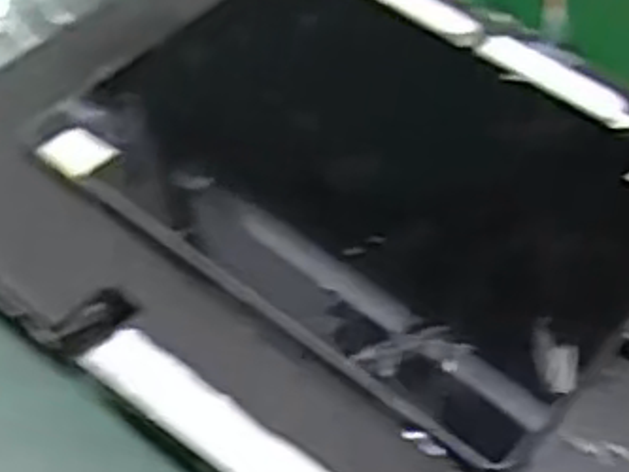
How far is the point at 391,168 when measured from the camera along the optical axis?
46.7cm

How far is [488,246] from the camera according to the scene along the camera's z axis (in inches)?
16.99

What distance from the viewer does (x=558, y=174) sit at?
455mm

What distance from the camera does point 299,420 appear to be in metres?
0.399

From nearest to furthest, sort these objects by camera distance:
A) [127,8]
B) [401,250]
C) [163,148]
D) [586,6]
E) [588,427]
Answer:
[588,427], [401,250], [163,148], [127,8], [586,6]

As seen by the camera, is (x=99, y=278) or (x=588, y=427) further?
(x=99, y=278)

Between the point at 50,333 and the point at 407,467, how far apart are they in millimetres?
153

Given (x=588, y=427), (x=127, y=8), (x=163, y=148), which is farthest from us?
(x=127, y=8)

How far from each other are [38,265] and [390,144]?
15.2cm

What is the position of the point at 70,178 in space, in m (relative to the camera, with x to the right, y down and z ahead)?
(-0.100, -0.023, 0.471)

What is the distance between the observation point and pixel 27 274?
1.488 ft

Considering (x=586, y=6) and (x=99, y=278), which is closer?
(x=99, y=278)

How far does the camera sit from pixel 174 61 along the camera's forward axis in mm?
522

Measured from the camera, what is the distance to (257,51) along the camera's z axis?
518mm

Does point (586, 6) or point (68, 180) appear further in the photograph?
point (586, 6)

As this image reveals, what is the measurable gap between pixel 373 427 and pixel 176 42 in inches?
8.91

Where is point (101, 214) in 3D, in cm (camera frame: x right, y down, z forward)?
(-8.7, -0.9, 46.3)

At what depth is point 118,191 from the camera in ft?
1.539

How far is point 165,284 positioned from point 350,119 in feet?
0.364

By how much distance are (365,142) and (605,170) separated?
0.101 metres

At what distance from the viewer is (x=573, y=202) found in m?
0.445

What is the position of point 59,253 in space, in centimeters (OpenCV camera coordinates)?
(-10.2, 0.7, 45.6)

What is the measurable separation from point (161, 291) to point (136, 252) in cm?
2.1
